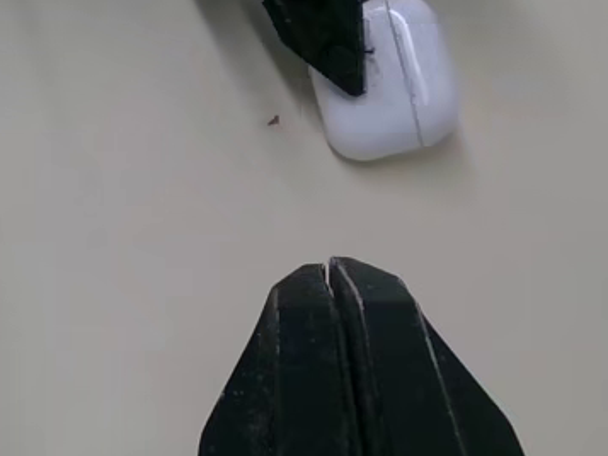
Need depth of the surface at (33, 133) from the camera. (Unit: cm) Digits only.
22.5

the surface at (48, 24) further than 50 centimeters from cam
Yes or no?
no

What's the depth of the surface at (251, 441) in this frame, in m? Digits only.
0.063

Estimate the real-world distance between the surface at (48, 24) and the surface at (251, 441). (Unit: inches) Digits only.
8.7

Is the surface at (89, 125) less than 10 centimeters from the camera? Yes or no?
no

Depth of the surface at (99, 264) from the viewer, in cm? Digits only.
21.1

